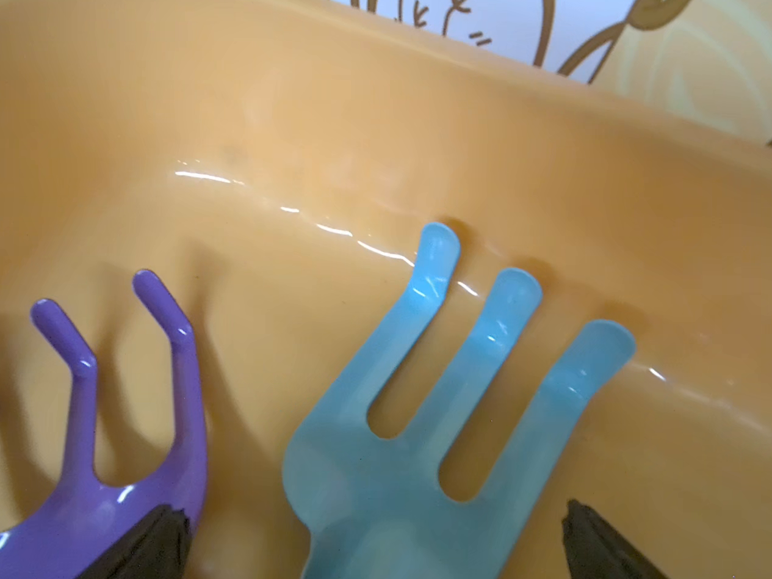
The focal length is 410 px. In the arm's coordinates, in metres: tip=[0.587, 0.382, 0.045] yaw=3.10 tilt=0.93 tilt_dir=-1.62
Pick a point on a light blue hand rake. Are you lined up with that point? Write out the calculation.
Light blue hand rake: pixel (409, 548)
Where the gripper would land, going straight down: (360, 525)
Error right in the picture: about 0.013 m
Error up in the picture: about -0.004 m
Picture right, in the arm's axes = (cos(yaw), sin(yaw)) = (cos(3.10), sin(3.10)) = (-0.999, 0.042)
Picture up, in the arm's axes = (-sin(yaw), cos(yaw)) = (-0.042, -0.999)
Move = error right * picture right + error up * picture up = 0.013 * (-0.999, 0.042) + (-0.004) * (-0.042, -0.999) = (-0.013, 0.005) m
Target = tip + move = (0.587, 0.382) + (-0.013, 0.005) = (0.574, 0.387) m
Distance to move = sqrt((-0.013)^2 + 0.005^2) = 0.014 m
Lined up (within 0.02 m)? 0.014 < 0.02, so yes
